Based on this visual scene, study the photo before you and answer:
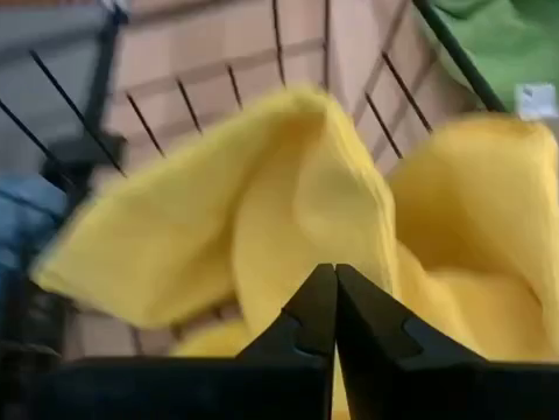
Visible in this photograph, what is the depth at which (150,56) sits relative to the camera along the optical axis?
1.041ft

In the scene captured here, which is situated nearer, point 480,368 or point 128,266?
point 480,368

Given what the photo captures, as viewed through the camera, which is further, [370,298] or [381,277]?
[381,277]

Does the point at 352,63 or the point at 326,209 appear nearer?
the point at 326,209

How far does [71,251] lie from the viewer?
15.3 centimetres

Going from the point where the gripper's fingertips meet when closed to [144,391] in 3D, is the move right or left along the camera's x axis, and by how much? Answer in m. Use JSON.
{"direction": "left", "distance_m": 0.030}

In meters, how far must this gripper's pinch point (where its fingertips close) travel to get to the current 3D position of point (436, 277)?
0.04

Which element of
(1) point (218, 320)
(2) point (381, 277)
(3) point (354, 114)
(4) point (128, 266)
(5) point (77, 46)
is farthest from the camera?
(5) point (77, 46)

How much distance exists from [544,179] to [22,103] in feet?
1.15

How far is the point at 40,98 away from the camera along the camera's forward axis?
0.30 metres

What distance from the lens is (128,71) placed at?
31.2 cm

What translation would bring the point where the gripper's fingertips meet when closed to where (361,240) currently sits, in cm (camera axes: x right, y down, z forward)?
(0.9, -0.9, 0.8)

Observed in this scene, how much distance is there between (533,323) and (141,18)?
36.1 cm

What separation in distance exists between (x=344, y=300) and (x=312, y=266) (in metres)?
0.05

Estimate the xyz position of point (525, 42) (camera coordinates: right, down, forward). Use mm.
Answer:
(170, -116, 251)

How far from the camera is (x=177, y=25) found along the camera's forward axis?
33.1 centimetres

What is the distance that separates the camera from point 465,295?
0.12 meters

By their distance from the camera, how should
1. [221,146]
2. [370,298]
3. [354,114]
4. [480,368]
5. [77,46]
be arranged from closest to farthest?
[480,368] < [370,298] < [221,146] < [354,114] < [77,46]

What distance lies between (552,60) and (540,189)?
20.8cm

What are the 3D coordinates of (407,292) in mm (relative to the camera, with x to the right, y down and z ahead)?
(41, 26, 118)

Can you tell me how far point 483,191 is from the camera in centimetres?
11.2

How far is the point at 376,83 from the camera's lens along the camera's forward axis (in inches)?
11.36

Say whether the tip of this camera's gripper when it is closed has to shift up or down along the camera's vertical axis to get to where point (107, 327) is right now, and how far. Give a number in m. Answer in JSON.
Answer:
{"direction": "down", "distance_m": 0.050}

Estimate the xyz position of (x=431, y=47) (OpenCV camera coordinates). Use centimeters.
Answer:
(12.3, -13.1, 29.9)

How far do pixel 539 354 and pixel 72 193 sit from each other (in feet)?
0.91

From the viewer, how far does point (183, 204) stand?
0.495 ft

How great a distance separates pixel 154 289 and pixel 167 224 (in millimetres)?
40
